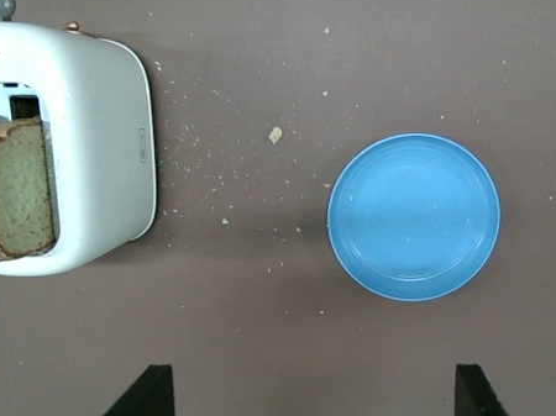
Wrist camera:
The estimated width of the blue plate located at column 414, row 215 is 0.200 meters.
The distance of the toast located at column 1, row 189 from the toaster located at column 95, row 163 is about 0.081 meters.
